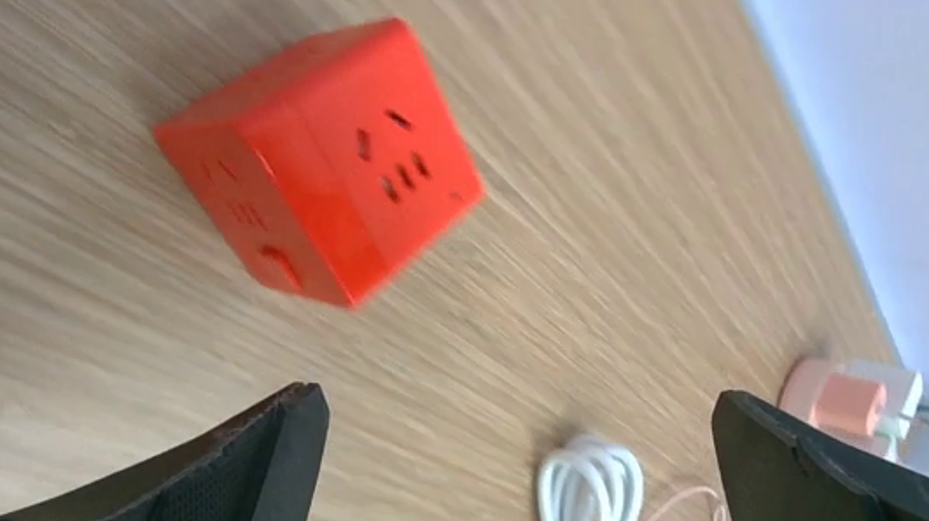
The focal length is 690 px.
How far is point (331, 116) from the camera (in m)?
0.17
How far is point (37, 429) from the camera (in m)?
0.19
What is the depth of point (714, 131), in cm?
42.7
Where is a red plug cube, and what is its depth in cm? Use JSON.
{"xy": [328, 163], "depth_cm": 17.5}
